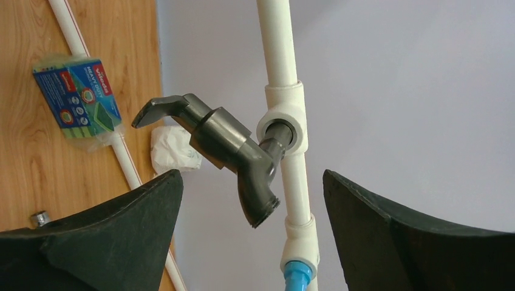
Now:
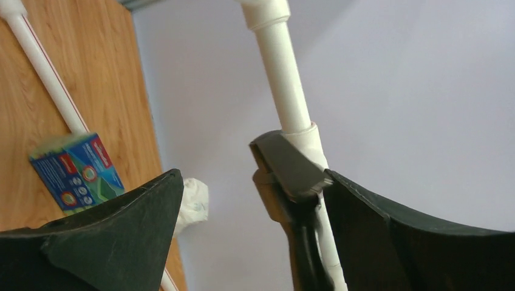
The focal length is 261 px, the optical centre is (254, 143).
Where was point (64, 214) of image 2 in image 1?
[62, 132]
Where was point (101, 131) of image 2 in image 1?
[107, 63]
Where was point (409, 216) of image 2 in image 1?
on the gripper
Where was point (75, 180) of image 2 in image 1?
[73, 99]
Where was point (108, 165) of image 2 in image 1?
[107, 93]
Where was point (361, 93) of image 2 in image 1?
[372, 67]
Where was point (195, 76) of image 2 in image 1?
[208, 27]
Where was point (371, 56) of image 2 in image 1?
[390, 30]
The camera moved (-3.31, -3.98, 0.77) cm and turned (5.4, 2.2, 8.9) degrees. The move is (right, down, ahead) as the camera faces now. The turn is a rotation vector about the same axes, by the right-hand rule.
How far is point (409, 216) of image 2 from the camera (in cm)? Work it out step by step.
Match in image 1: it moves with the camera, so can't triangulate
Depth by eye: about 8.1 cm
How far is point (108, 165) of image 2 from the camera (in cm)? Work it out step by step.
Match in image 1: (107, 93)
Lens distortion: small
Corrected for the turn = (107, 93) rotated by (-5.4, -2.2, -8.9) degrees = (91, 141)
Shift in y = 141 - 165 = -24 px
Pixels from centre = 141 - 143 = -2 px
Depth = (focal length * move down - pixels from centre * move ahead) / shift = (261 * (-3.98) - (-2) * 0.77) / (-24) = (-1038.78 - (-1.54)) / (-24) = -1037.24 / (-24) = 43.2 cm
